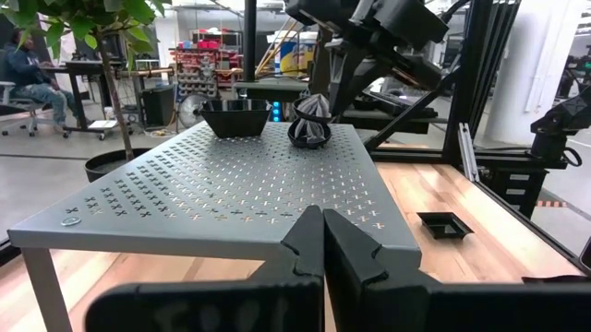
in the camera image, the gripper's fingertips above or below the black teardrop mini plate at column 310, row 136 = Below.
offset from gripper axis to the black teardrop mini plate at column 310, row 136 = Right by 0.003 m; down by 0.023 m.
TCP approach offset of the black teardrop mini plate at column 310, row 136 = 0.225 m.
